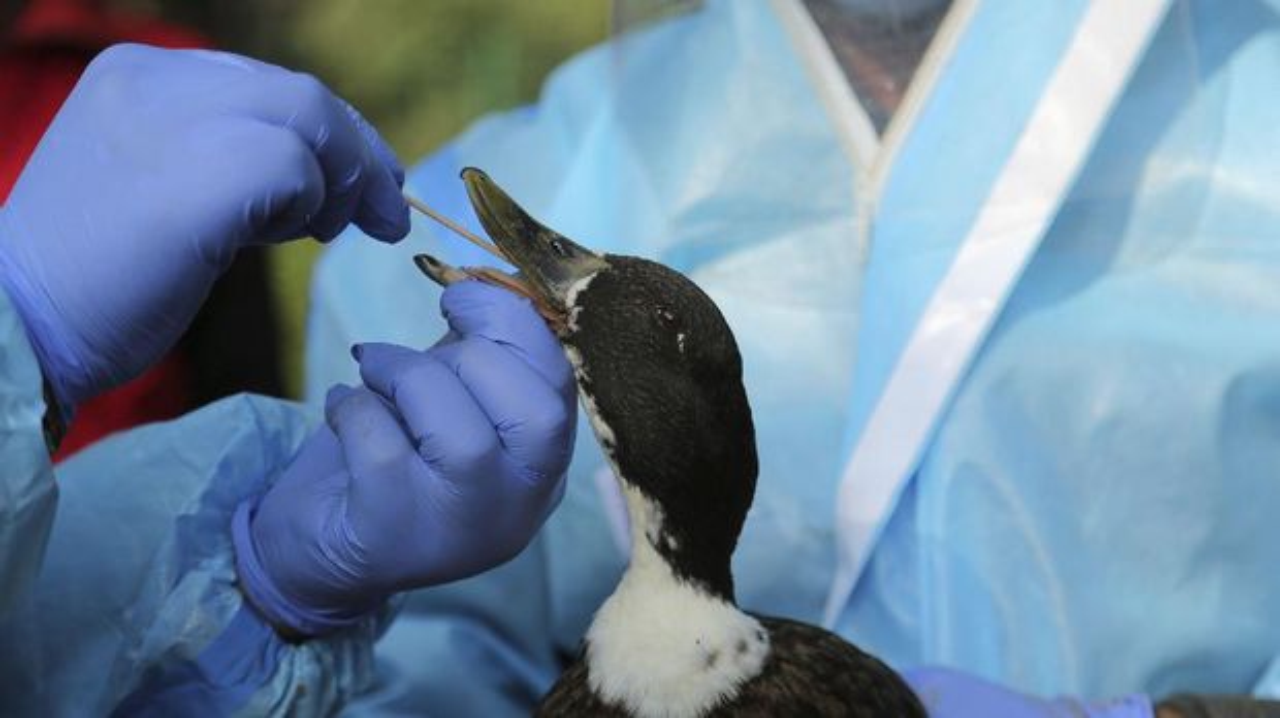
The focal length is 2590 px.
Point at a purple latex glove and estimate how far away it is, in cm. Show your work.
Location: (416, 467)
Opposite edges: (263, 611), (556, 343)
Size in pixels = √((556 - 263)² + (611 - 343)²) = 397 px
Physical size ≈ 11.6 cm
Distance from the camera = focal length · physical size / size in pixels = 2590 · 11.6 / 397 = 75.7 cm
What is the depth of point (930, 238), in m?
0.903
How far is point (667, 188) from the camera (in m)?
0.950
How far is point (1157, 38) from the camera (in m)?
0.892
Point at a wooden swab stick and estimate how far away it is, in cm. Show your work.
Location: (455, 227)
Opposite edges: (405, 197), (508, 260)
Size in pixels = √((508 - 405)² + (260 - 197)²) = 121 px
Physical size ≈ 3.7 cm
Distance from the camera = focal length · physical size / size in pixels = 2590 · 3.7 / 121 = 79.2 cm
